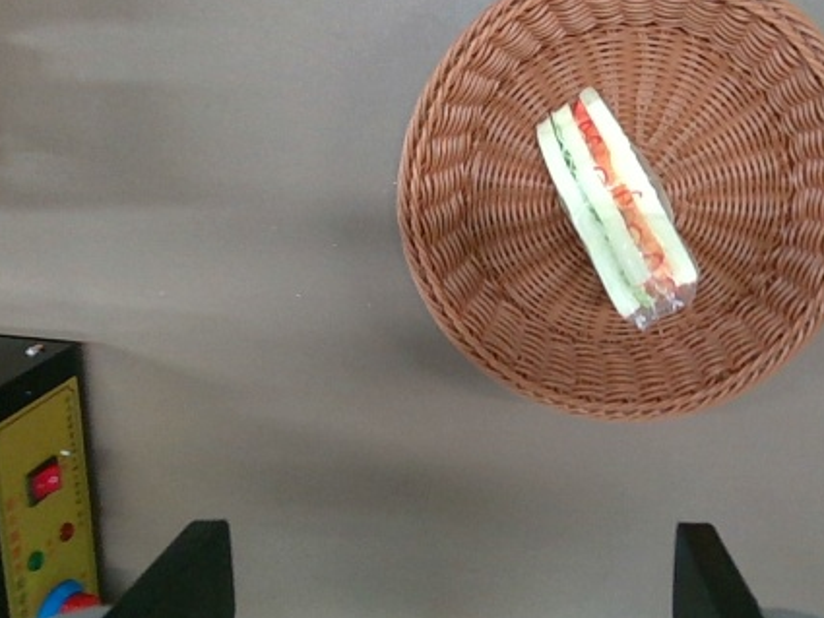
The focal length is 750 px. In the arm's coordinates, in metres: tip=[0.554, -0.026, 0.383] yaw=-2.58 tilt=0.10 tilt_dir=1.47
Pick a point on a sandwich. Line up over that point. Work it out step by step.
Sandwich: at (617, 210)
Where the gripper would land: (528, 237)
Error right in the picture: about 0.055 m
Error up in the picture: about 0.031 m
Picture right, in the arm's axes = (cos(yaw), sin(yaw)) = (cos(-2.58), sin(-2.58)) = (-0.846, -0.533)
Picture up, in the arm's axes = (-sin(yaw), cos(yaw)) = (0.533, -0.846)
Move = error right * picture right + error up * picture up = 0.055 * (-0.846, -0.533) + 0.031 * (0.533, -0.846) = (-0.030, -0.056) m
Target = tip + move = (0.554, -0.026) + (-0.030, -0.056) = (0.524, -0.082) m
Distance to move = sqrt((-0.030)^2 + (-0.056)^2) = 0.064 m
Lined up already (within 0.02 m)? 0.064 >= 0.02, so no
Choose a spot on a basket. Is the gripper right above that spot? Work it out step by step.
Basket: at (472, 303)
Where the gripper would land: (528, 237)
Error right in the picture: about -0.038 m
Error up in the picture: about -0.041 m
Picture right, in the arm's axes = (cos(yaw), sin(yaw)) = (cos(-2.58), sin(-2.58)) = (-0.846, -0.533)
Picture up, in the arm's axes = (-sin(yaw), cos(yaw)) = (0.533, -0.846)
Move = error right * picture right + error up * picture up = -0.038 * (-0.846, -0.533) + (-0.041) * (0.533, -0.846) = (0.010, 0.055) m
Target = tip + move = (0.554, -0.026) + (0.010, 0.055) = (0.564, 0.029) m
Distance to move = sqrt(0.010^2 + 0.055^2) = 0.056 m
Lined up (within 0.02 m)? 0.056 >= 0.02, so no
